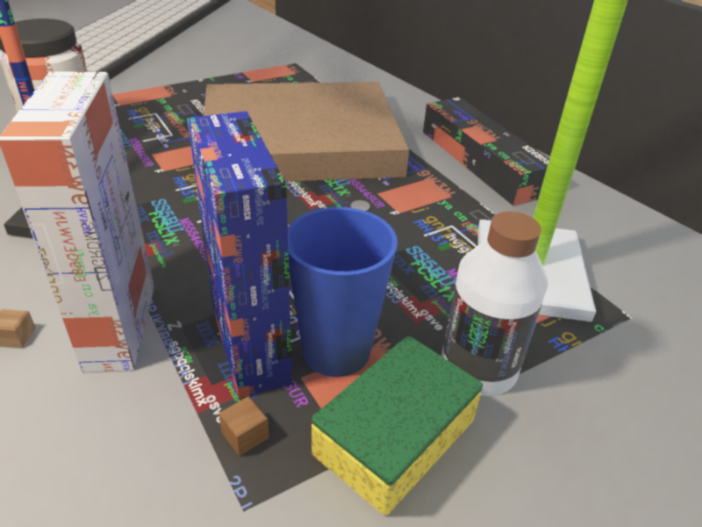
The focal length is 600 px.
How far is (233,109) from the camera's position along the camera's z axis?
2.225ft

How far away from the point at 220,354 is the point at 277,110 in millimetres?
341

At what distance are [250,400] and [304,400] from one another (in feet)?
0.143

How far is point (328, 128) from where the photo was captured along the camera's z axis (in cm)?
65.1

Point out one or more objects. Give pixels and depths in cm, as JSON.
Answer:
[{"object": "cube", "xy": [15, 328], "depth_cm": 42.5}, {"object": "box", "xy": [487, 149], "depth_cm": 62.4}, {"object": "bottle", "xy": [497, 303], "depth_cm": 36.7}]

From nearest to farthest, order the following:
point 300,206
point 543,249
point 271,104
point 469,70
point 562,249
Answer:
point 543,249 → point 562,249 → point 300,206 → point 271,104 → point 469,70

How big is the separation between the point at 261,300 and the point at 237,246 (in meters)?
0.045

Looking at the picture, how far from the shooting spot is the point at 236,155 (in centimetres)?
33.6

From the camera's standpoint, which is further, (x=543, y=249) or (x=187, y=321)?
(x=543, y=249)

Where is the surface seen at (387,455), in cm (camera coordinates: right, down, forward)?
(2.0, 10.7, 33.6)

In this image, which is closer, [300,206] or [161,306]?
[161,306]

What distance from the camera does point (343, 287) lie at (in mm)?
361

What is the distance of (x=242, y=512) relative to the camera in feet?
1.137

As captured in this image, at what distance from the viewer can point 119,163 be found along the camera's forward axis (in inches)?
15.75

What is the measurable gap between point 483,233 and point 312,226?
7.94 inches

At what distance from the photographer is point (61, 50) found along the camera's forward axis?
0.547m

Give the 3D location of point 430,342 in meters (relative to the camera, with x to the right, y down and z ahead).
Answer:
(0.060, 0.060, 0.457)

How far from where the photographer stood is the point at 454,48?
100.7cm
